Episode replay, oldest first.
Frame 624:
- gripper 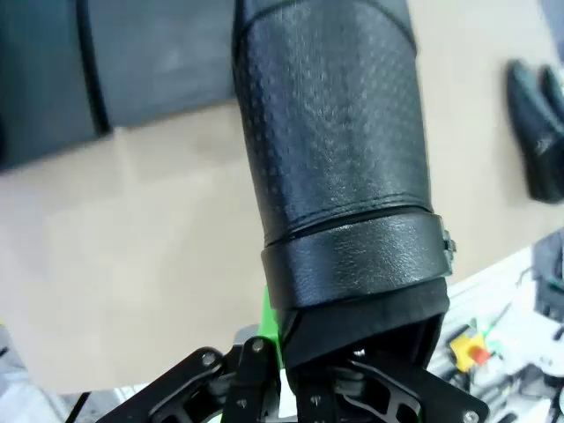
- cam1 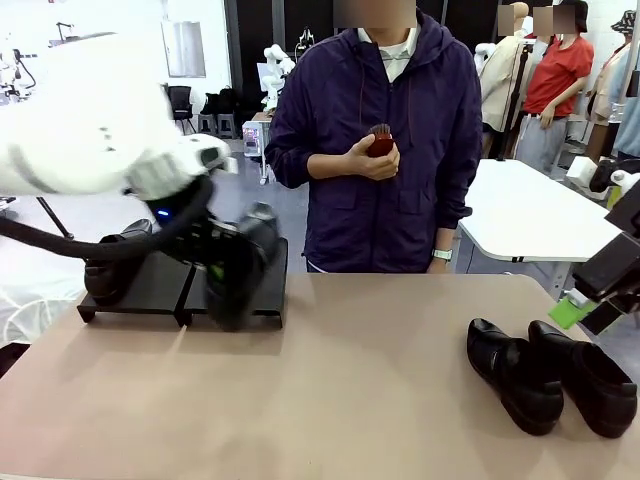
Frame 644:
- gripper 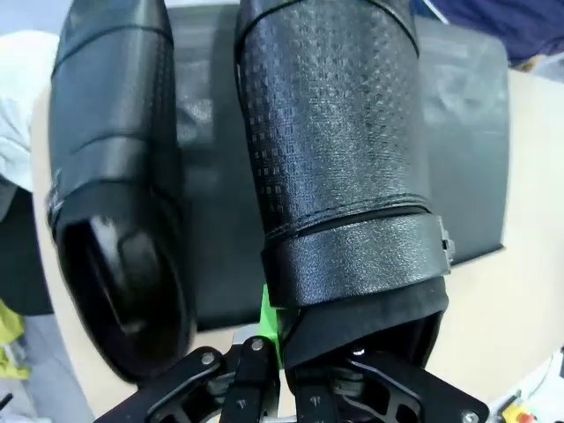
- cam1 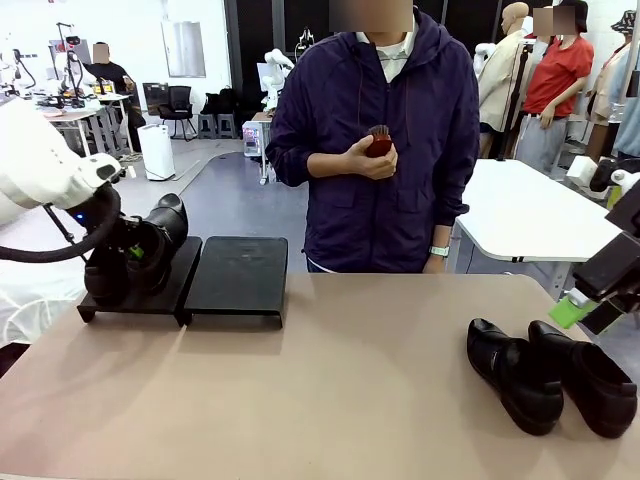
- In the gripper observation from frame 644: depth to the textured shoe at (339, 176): 9.8 cm
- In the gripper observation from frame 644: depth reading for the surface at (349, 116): 9.9 cm
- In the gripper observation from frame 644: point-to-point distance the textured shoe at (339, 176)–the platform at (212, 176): 14.6 cm
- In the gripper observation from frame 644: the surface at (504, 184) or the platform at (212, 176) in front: the platform at (212, 176)
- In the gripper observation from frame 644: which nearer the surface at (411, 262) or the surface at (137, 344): the surface at (411, 262)
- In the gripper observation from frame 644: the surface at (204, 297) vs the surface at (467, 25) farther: the surface at (467, 25)
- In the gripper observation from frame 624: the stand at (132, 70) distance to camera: 28.1 cm
